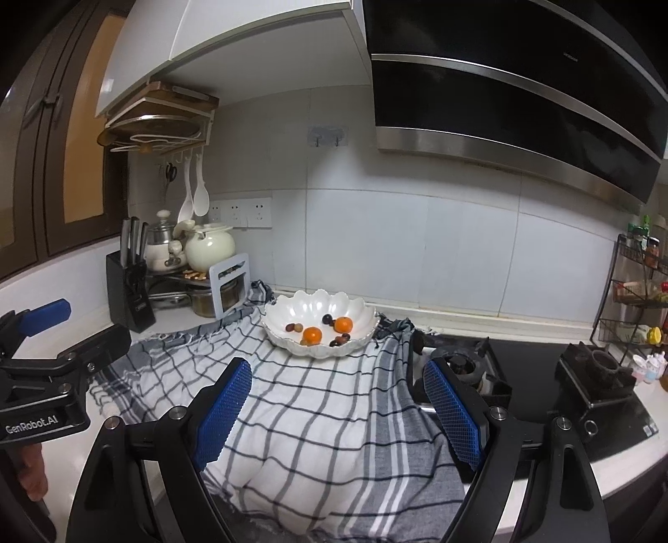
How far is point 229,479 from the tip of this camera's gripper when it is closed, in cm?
30.1

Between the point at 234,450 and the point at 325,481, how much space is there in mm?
144

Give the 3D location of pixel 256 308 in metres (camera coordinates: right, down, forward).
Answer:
(-0.236, 0.063, 0.726)

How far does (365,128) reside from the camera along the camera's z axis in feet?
1.901

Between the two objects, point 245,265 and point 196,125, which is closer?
point 196,125

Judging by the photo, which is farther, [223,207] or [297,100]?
[223,207]

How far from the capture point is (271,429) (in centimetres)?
36.0

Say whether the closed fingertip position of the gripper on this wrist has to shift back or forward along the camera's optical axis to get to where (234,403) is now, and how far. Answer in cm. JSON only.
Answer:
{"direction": "back", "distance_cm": 3.6}

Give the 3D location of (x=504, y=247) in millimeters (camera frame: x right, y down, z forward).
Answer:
(455, -110, 591)

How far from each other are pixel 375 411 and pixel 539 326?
23.83 inches

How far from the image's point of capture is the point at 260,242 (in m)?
0.768

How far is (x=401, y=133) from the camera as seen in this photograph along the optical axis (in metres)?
0.471

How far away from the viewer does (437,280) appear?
675mm

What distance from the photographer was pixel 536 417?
338mm

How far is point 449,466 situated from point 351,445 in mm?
152

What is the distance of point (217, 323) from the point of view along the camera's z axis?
0.626 metres

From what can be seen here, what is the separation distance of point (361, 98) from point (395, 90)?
0.183 metres

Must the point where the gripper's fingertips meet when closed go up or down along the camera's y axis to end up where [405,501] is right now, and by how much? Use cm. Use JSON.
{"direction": "down", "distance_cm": 24.0}

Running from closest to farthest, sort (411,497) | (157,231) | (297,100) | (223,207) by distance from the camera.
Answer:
(411,497) → (297,100) → (157,231) → (223,207)

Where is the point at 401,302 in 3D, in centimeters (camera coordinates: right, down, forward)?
(18.4, 4.4, 72.4)

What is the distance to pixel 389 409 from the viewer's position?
0.401m

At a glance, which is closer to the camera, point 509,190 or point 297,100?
point 509,190

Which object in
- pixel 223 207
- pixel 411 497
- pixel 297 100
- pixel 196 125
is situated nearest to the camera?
pixel 411 497

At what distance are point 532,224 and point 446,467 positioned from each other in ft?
2.083

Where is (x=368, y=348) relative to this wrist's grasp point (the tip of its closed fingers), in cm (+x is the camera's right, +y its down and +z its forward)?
(6.9, 10.6, 45.8)

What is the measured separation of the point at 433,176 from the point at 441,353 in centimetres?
43.0

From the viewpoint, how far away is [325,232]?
70.8cm
